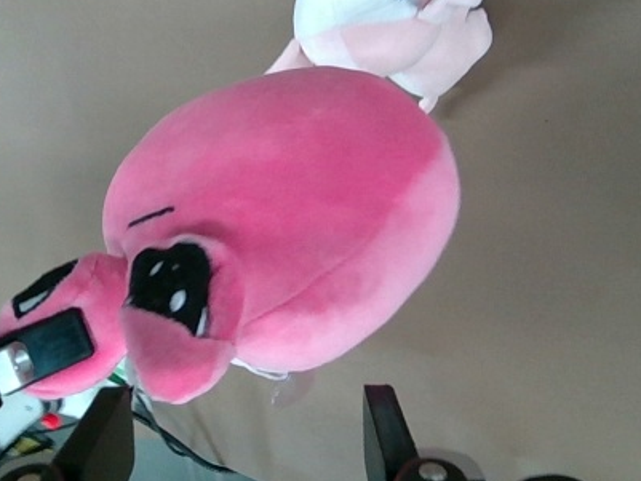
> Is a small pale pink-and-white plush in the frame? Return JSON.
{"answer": true}
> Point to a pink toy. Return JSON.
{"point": [299, 216]}
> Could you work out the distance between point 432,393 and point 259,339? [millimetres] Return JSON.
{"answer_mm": 550}
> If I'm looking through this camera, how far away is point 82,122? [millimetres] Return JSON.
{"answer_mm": 834}
